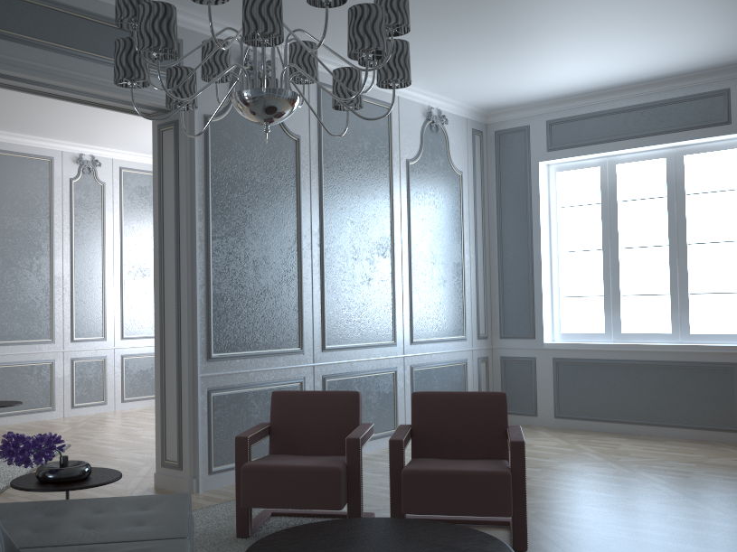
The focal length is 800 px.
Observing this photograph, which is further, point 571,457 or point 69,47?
point 571,457

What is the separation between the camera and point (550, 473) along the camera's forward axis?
4.93 meters

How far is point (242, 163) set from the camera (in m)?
4.89

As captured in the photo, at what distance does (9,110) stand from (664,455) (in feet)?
18.9

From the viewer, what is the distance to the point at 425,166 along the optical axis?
21.2 ft

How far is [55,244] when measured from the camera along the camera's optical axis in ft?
25.6

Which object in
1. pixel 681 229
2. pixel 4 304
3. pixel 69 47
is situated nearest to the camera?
pixel 69 47

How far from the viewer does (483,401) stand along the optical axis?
3.78 m

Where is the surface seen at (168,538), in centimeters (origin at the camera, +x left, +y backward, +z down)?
(59, -232, 77)

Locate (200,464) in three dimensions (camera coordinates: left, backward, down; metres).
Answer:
(0.96, -4.52, 1.08)

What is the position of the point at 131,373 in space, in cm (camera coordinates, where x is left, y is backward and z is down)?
(253, -844, 104)

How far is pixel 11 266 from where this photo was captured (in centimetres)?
743

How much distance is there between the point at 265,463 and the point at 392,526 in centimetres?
77

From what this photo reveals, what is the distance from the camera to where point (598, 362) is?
21.5 feet

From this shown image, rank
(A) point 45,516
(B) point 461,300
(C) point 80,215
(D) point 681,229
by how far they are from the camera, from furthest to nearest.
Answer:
1. (C) point 80,215
2. (B) point 461,300
3. (D) point 681,229
4. (A) point 45,516

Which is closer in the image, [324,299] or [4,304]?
[324,299]

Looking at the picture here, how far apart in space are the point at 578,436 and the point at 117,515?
4481 millimetres

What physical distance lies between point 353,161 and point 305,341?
4.52 feet

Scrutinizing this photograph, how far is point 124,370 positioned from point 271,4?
6.81 m

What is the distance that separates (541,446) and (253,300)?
244 centimetres

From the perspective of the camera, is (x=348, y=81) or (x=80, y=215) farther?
(x=80, y=215)

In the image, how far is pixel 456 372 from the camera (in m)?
6.70

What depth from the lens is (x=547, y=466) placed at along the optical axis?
5160 millimetres
